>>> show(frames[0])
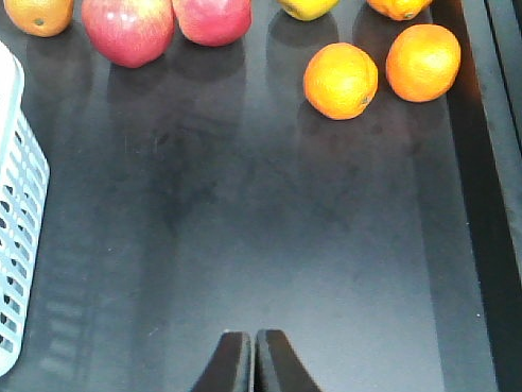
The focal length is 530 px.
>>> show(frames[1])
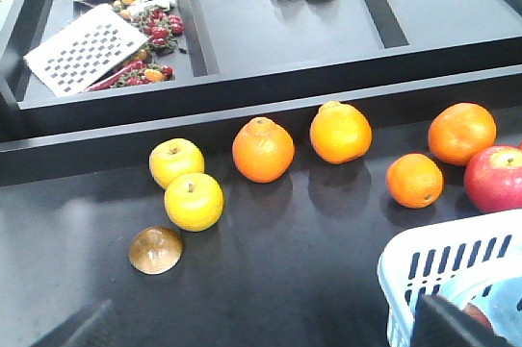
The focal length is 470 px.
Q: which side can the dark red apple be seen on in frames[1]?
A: right
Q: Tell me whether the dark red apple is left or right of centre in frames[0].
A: left
